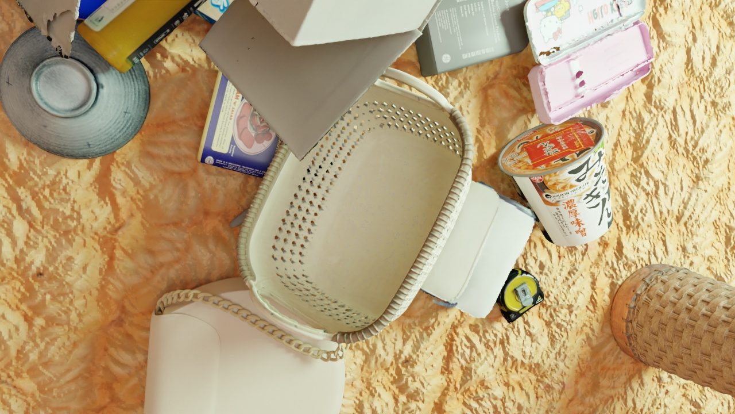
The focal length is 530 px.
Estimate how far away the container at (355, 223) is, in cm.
52.3
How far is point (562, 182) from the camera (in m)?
0.585
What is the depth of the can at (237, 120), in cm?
55.5
